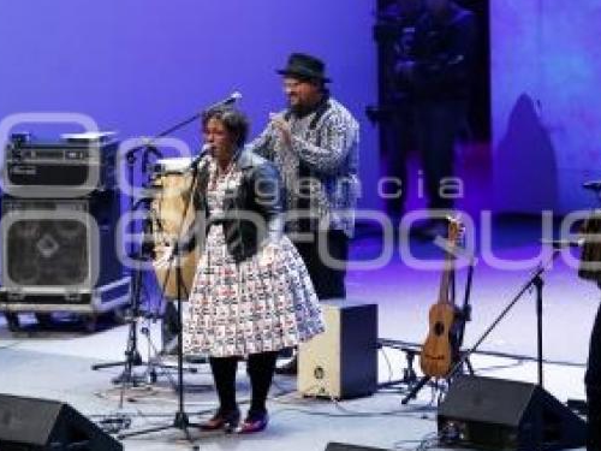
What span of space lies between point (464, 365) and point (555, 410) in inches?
128

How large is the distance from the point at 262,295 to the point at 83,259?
706 centimetres

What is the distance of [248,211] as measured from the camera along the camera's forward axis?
17.8 meters

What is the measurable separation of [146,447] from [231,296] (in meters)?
0.83

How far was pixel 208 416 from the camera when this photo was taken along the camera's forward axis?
19017 mm

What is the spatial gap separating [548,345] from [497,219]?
12376 mm

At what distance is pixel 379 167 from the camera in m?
35.3

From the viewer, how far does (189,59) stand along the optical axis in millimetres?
31856

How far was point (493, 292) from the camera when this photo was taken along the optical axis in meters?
26.4

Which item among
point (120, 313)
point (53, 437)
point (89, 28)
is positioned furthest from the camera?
point (89, 28)

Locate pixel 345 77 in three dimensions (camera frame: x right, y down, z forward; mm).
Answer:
(427, -1401, 34971)

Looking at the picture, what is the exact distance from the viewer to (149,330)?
2206cm

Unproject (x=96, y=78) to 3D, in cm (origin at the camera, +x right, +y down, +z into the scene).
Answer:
(-168, -121, 3041)

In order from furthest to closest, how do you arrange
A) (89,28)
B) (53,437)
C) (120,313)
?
(89,28)
(120,313)
(53,437)

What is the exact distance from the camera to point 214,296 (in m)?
17.7

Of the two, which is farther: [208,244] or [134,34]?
[134,34]

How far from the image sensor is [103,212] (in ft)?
82.6

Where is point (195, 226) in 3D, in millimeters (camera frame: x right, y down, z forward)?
(-541, 6, 18963)

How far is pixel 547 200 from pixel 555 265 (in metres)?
5.74

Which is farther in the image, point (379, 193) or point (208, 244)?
point (379, 193)

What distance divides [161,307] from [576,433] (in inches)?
259

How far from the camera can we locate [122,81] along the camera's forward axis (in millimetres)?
30817

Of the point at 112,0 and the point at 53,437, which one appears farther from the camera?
the point at 112,0
